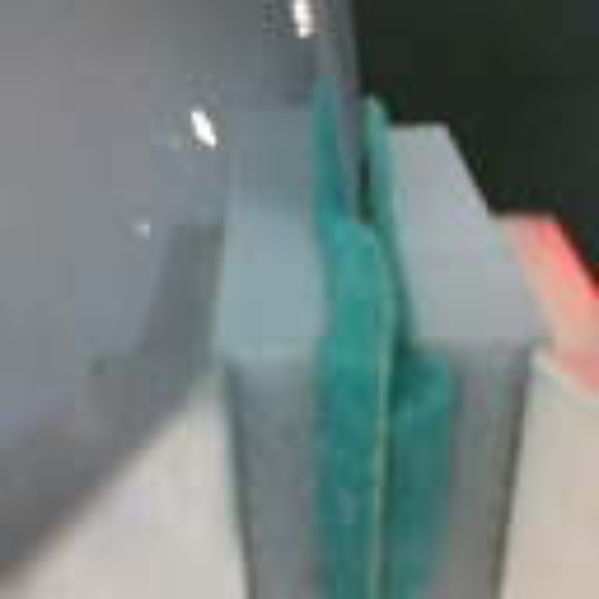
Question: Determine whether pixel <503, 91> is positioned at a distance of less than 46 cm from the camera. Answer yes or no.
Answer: Yes.

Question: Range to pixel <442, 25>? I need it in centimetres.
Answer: The depth of pixel <442, 25> is 21.5 cm.

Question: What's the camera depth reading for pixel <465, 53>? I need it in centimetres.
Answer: In camera coordinates, pixel <465, 53> has a depth of 21.8 cm.

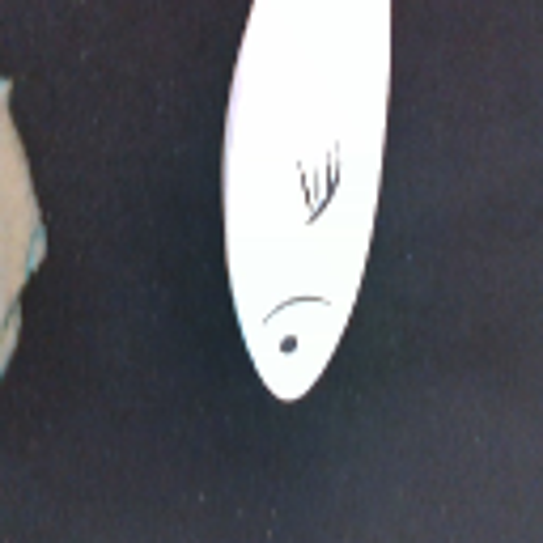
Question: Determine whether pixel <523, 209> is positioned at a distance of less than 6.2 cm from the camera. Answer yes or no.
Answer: No.

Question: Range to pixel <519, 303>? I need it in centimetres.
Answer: The depth of pixel <519, 303> is 13.9 cm.

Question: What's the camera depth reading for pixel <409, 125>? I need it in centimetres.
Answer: In camera coordinates, pixel <409, 125> has a depth of 12.2 cm.

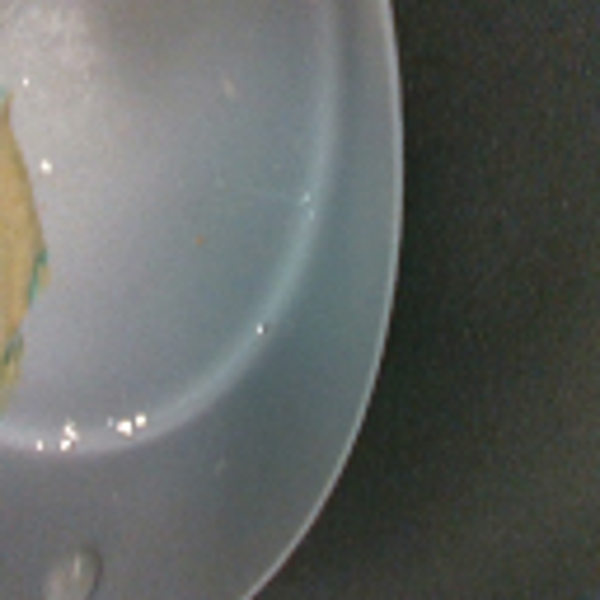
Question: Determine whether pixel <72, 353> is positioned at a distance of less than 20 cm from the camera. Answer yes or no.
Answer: Yes.

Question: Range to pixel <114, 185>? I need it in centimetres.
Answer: The depth of pixel <114, 185> is 11.3 cm.

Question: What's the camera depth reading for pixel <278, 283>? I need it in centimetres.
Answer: In camera coordinates, pixel <278, 283> has a depth of 11.6 cm.

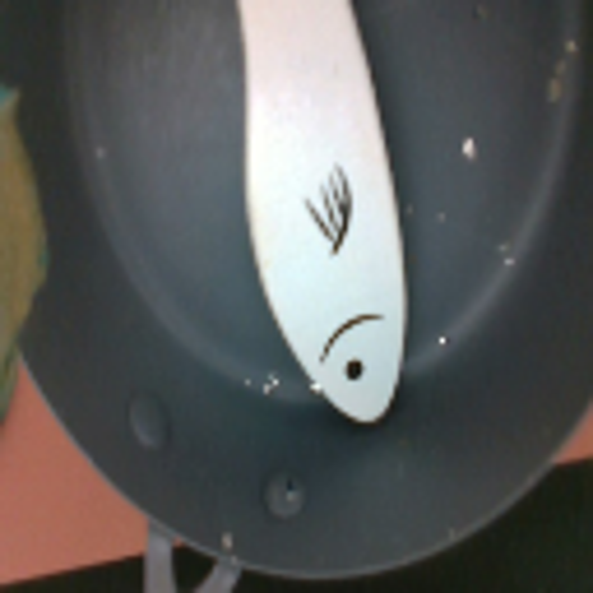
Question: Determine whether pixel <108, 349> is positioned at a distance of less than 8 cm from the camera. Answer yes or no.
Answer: No.

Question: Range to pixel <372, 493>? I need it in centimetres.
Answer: The depth of pixel <372, 493> is 13.5 cm.

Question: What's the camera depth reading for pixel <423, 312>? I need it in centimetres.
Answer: In camera coordinates, pixel <423, 312> has a depth of 14.6 cm.

